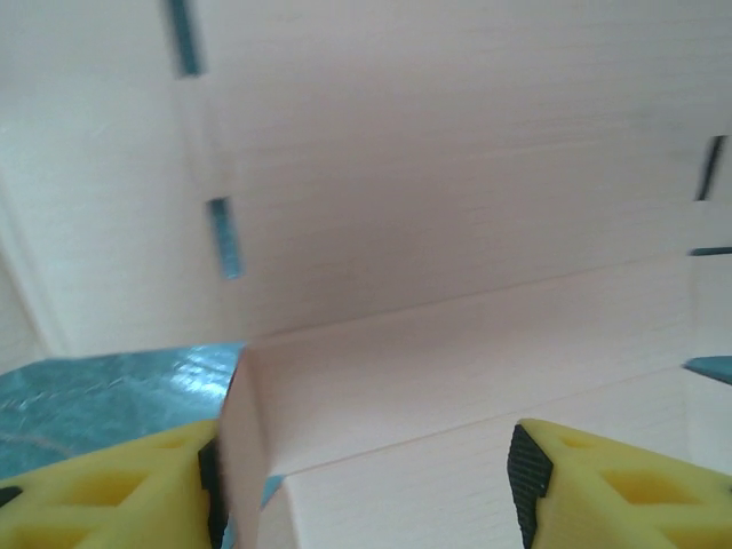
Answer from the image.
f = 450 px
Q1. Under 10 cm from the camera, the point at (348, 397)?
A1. No

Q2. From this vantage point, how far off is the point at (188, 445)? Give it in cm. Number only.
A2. 7.7

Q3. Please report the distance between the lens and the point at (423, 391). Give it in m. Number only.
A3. 0.165

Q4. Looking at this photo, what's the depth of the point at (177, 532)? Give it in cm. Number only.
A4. 6.8

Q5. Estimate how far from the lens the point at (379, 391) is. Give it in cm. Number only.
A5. 16.4

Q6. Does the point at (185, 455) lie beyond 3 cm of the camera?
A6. Yes

